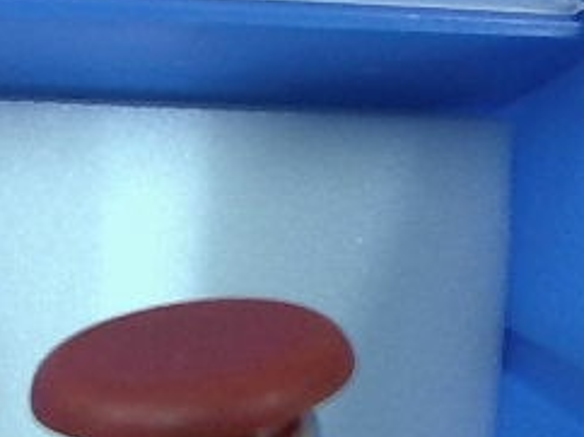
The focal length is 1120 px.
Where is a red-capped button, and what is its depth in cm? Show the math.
Location: (184, 389)
Endpoints: (33, 413), (353, 364)
Size in pixels = √((353 − 33)² + (413 − 364)²) = 324 px
Real size ≈ 4.1 cm
Distance from the camera = focal length × real size ÷ size in pixels = 1120 × 4.1 ÷ 324 = 14.2 cm
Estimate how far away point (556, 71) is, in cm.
24.8
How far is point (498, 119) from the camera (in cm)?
27.1
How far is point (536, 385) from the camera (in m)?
0.264
